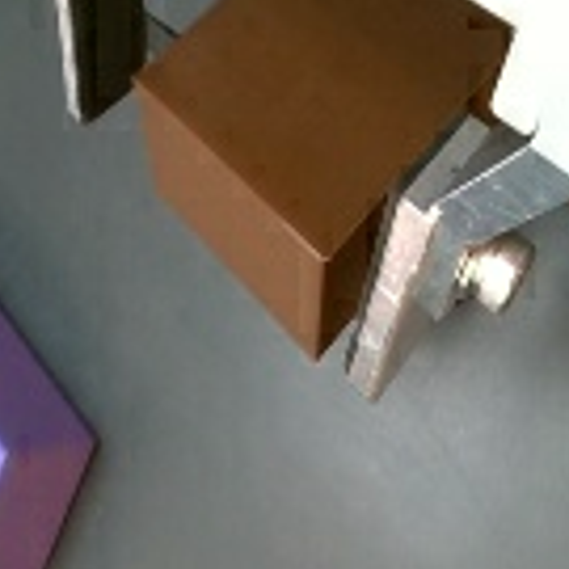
> Could you tell me how far apart the spot at pixel (545, 280) and the spot at pixel (495, 415) really are in cm? Format: JSON
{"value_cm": 3.3}
> Looking at this photo, what's the depth of the spot at pixel (495, 415) in cm? Format: JSON
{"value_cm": 20.9}
> Depth of the spot at pixel (23, 330) from the viewer in cm? Format: JSON
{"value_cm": 29.8}
